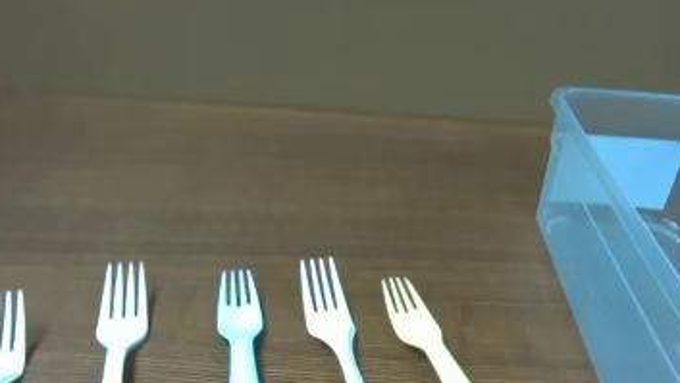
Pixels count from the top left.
<question>what depth is pixel (278, 308) at
(in m) Roughly is fine. Leave out the unit.</question>
<answer>0.37</answer>
<question>Tell me the distance between the camera and pixel (644, 141). (in m) Roughly is fine. Leave out the unit.</question>
<answer>0.45</answer>
<question>Which of the two, pixel (195, 251) or pixel (386, 189), is further from the camera?</question>
<answer>pixel (386, 189)</answer>
<question>which one closer to camera, pixel (655, 183) or pixel (27, 256)?</question>
<answer>pixel (27, 256)</answer>
<question>What's the z-distance of pixel (108, 316) from the camera in m? Roughly is fine. Leave out the unit.</question>
<answer>0.36</answer>
<question>Judging from the image, how far is pixel (108, 316) from pixel (195, 251) in m? Roughly is fine. Leave out the unit.</question>
<answer>0.08</answer>
<question>Kindly provide the distance between pixel (27, 256) and pixel (644, 141). (in m) Roughly is fine. Leave out the unit.</question>
<answer>0.43</answer>
<question>How far is pixel (278, 308) from pixel (655, 183) in m? Roughly is fine. Leave out the unit.</question>
<answer>0.30</answer>
